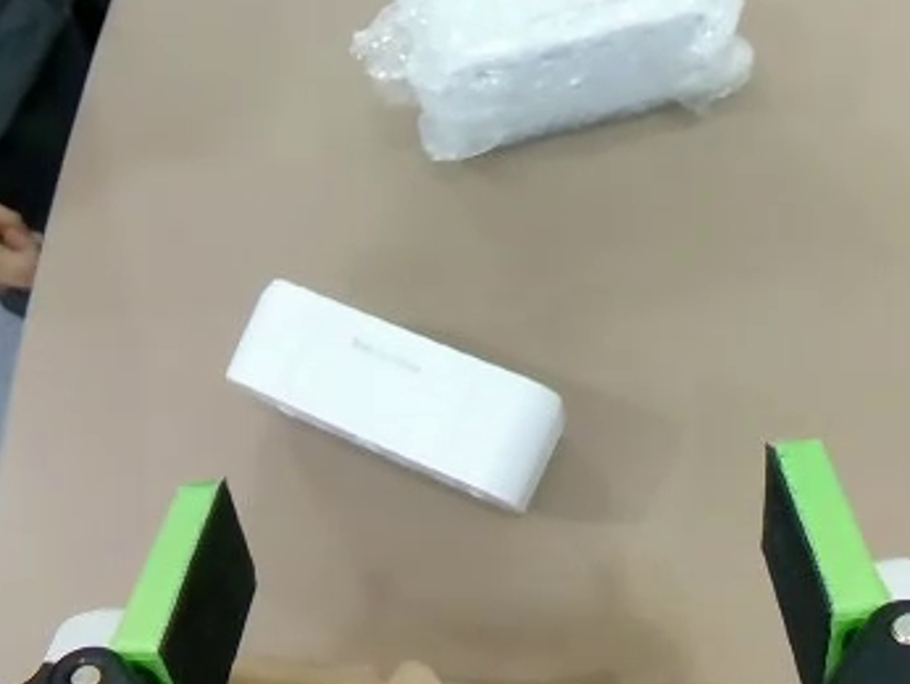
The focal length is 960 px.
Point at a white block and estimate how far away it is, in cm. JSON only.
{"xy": [458, 419], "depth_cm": 36.3}
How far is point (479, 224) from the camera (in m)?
0.471
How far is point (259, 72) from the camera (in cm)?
52.0
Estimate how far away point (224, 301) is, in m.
0.470
